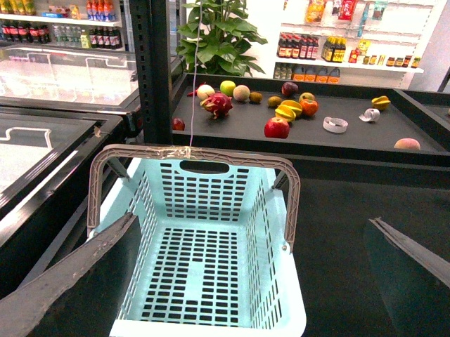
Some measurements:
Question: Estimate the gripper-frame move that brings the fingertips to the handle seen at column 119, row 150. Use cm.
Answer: Left 15.1 cm, down 9.7 cm and forward 26.3 cm

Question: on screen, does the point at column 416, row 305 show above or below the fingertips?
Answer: Below

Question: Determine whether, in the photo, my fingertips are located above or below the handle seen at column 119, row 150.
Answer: Below

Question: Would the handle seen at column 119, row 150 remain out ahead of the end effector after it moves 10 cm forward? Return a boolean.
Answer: True

